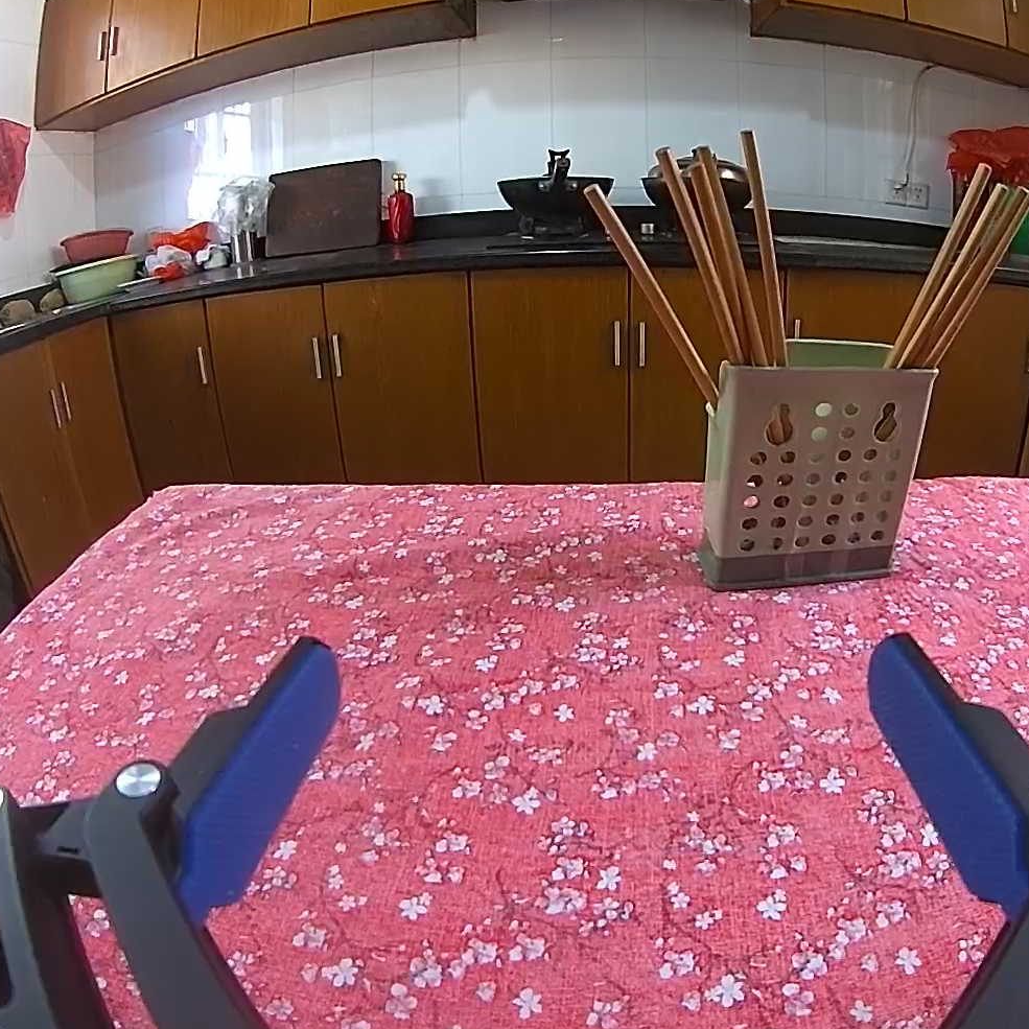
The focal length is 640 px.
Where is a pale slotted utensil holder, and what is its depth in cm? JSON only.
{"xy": [804, 498], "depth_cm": 37.0}
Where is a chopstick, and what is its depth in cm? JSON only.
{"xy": [780, 352], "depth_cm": 32.9}
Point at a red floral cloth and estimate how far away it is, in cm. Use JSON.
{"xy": [607, 843], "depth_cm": 21.8}
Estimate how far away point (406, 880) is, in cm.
19.5
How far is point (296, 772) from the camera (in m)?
0.085
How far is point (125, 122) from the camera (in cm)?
169.9
